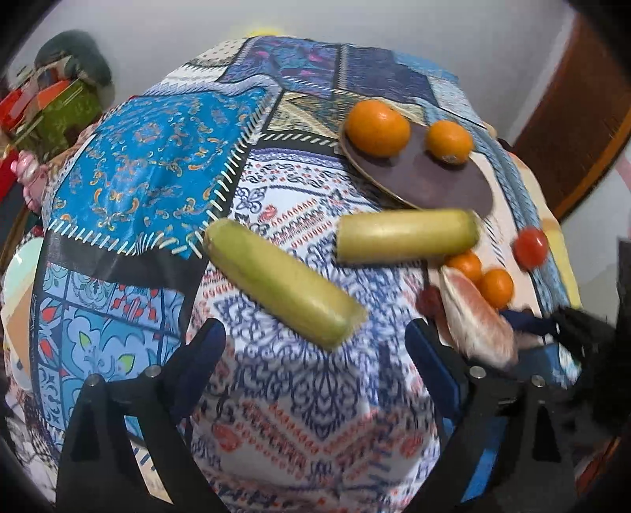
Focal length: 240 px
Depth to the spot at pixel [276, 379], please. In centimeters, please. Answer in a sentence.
The spot at pixel [276, 379] appears at a camera distance of 12.7 cm.

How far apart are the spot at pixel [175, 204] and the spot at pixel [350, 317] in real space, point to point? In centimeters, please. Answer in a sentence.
The distance from the spot at pixel [175, 204] to the spot at pixel [350, 317] is 16.4 cm.

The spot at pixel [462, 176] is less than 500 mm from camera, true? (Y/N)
Y

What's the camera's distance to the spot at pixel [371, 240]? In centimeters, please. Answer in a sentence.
The distance between the lens and the spot at pixel [371, 240] is 15.9 cm.

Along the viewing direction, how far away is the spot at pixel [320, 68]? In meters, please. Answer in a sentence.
The spot at pixel [320, 68] has a depth from the camera of 0.371 m.

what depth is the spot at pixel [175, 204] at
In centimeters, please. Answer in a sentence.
The depth of the spot at pixel [175, 204] is 17.7 cm.

